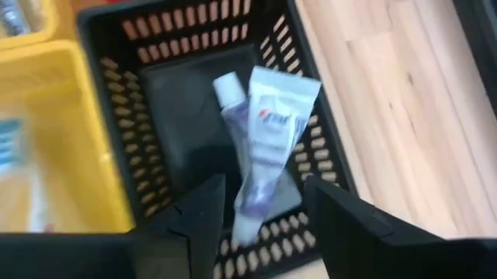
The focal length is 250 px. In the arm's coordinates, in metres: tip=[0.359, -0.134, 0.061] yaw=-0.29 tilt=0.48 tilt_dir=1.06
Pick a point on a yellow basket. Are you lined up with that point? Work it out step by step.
Yellow basket: at (45, 84)
Where the gripper would land: (261, 181)
Gap right in the image ≈ -0.116 m
Gap up in the image ≈ 0.051 m
Image right, in the arm's axes = (cos(yaw), sin(yaw)) = (cos(-0.29), sin(-0.29)) = (0.958, -0.286)
Image up, in the arm's axes = (-sin(yaw), cos(yaw)) = (0.286, 0.958)
Move = gap right * image right + gap up * image up = -0.116 * (0.958, -0.286) + 0.051 * (0.286, 0.958) = (-0.097, 0.082) m
Goal = tip + move = (0.359, -0.134) + (-0.097, 0.082) = (0.262, -0.052) m
Distance to move = sqrt((-0.097)^2 + 0.082^2) = 0.127 m
Lined up (within 0.02 m)? 0.127 >= 0.02, so no
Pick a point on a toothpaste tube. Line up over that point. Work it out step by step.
Toothpaste tube: at (283, 92)
Where the gripper would land: (261, 181)
Gap right in the image ≈ 0.010 m
Gap up in the image ≈ 0.046 m
Image right, in the arm's axes = (cos(yaw), sin(yaw)) = (cos(-0.29), sin(-0.29)) = (0.958, -0.286)
Image up, in the arm's axes = (-sin(yaw), cos(yaw)) = (0.286, 0.958)
Move = gap right * image right + gap up * image up = 0.010 * (0.958, -0.286) + 0.046 * (0.286, 0.958) = (0.023, 0.041) m
Goal = tip + move = (0.359, -0.134) + (0.023, 0.041) = (0.382, -0.093) m
Distance to move = sqrt(0.023^2 + 0.041^2) = 0.047 m
Lined up before the move (within 0.02 m)? 0.047 >= 0.02, so no
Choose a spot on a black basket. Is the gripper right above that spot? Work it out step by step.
Black basket: at (163, 45)
Where the gripper would land: (261, 181)
Gap right in the image ≈ -0.058 m
Gap up in the image ≈ 0.083 m
Image right, in the arm's axes = (cos(yaw), sin(yaw)) = (cos(-0.29), sin(-0.29)) = (0.958, -0.286)
Image up, in the arm's axes = (-sin(yaw), cos(yaw)) = (0.286, 0.958)
Move = gap right * image right + gap up * image up = -0.058 * (0.958, -0.286) + 0.083 * (0.286, 0.958) = (-0.032, 0.096) m
Goal = tip + move = (0.359, -0.134) + (-0.032, 0.096) = (0.327, -0.038) m
Distance to move = sqrt((-0.032)^2 + 0.096^2) = 0.101 m
Lined up (within 0.02 m)? 0.101 >= 0.02, so no
